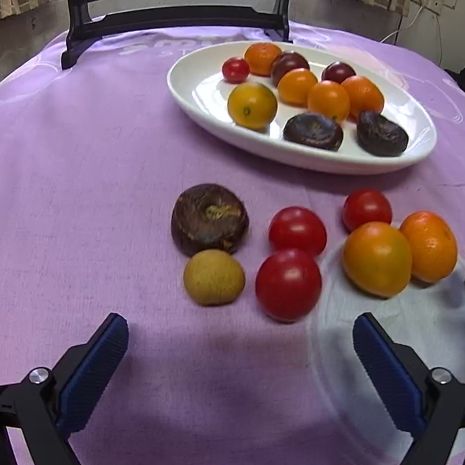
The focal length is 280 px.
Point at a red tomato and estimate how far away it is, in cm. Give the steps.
Position in the image: (289, 279)
Opposite edges: (271, 255), (306, 314)
Apparent span = √((306 - 271)² + (314 - 255)²) = 69 px
Actual span ≈ 3.0 cm
Distance from the camera = focal length · actual span / apparent span = 280 · 3.0 / 69 = 12.2 cm
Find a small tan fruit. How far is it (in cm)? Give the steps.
Position in the image: (214, 279)
Opposite edges: (183, 278), (244, 275)
Apparent span = √((244 - 183)² + (278 - 275)²) = 61 px
Actual span ≈ 2.7 cm
Distance from the camera = focal length · actual span / apparent span = 280 · 2.7 / 61 = 12.4 cm
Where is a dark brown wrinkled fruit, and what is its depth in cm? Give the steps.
Position in the image: (209, 217)
Opposite edges: (171, 222), (247, 215)
Apparent span = √((247 - 171)² + (222 - 215)²) = 76 px
Actual span ≈ 3.9 cm
Distance from the camera = focal length · actual span / apparent span = 280 · 3.9 / 76 = 14.4 cm
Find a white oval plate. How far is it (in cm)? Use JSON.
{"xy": [196, 83], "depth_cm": 24.4}
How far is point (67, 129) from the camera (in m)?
0.20
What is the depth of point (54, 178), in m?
0.17
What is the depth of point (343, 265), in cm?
15.3
